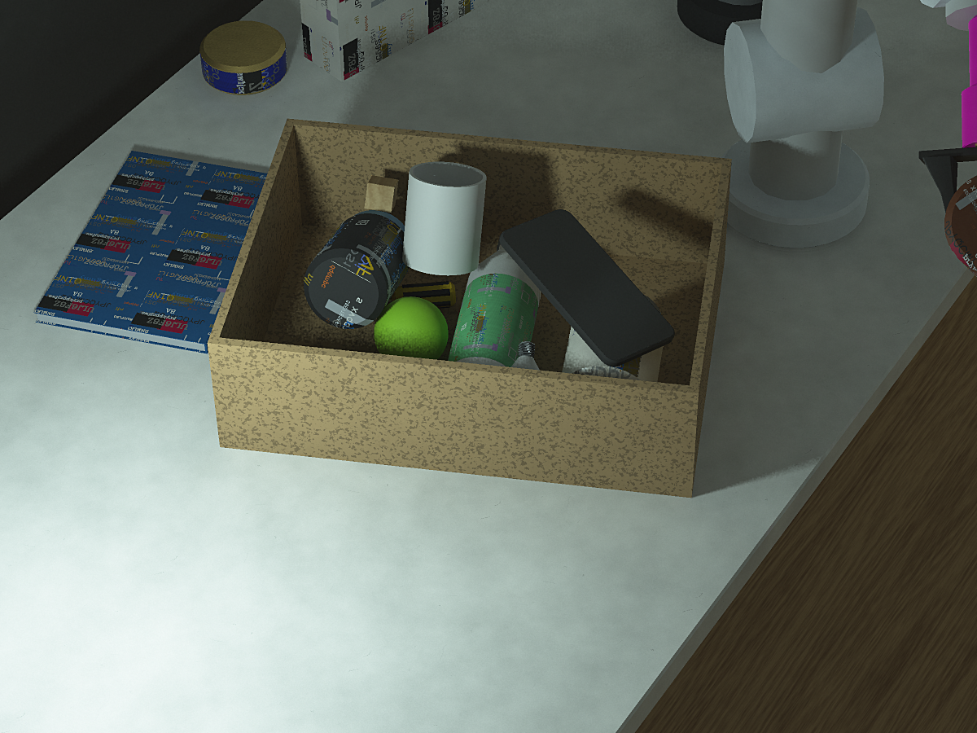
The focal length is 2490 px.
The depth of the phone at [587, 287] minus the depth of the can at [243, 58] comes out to -0.36 meters.
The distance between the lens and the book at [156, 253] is 2.27 meters.
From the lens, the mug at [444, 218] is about 2.12 meters away.
